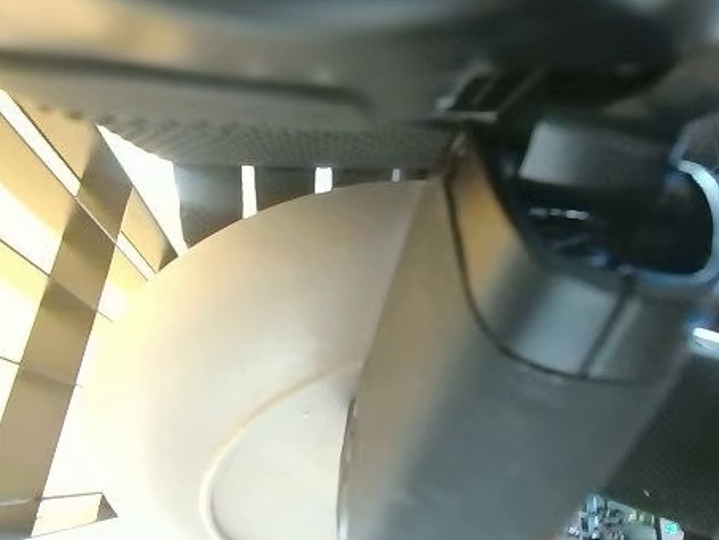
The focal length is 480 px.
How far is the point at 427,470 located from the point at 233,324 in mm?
53

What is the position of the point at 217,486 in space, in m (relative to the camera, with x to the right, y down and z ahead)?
(-0.033, 0.051, 0.109)

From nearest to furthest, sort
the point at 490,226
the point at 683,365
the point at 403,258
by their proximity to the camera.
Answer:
the point at 490,226
the point at 403,258
the point at 683,365

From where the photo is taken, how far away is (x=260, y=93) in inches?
2.51

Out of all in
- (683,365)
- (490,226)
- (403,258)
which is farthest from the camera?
(683,365)

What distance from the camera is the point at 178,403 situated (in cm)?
10.4

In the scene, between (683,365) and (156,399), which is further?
(683,365)

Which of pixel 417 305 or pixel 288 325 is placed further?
pixel 288 325

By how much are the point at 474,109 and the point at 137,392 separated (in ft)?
0.302

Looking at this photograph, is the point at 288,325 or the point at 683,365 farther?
the point at 683,365

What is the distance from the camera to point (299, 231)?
105 mm

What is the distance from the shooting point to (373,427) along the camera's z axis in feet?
0.266

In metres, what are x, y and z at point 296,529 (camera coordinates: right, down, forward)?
(-0.017, 0.069, 0.123)

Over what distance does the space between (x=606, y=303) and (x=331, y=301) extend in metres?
0.057

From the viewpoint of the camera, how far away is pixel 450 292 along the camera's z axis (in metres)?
0.061

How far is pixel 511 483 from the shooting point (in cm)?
6.7

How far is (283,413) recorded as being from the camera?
0.103 metres

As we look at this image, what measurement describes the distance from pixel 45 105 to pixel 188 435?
7.1cm

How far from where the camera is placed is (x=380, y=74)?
62mm

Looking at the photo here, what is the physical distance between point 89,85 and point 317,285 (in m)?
0.053

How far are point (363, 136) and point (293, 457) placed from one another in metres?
0.072

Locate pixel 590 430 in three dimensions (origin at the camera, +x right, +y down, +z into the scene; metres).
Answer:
(0.029, 0.020, 0.060)

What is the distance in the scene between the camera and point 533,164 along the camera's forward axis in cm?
6.2
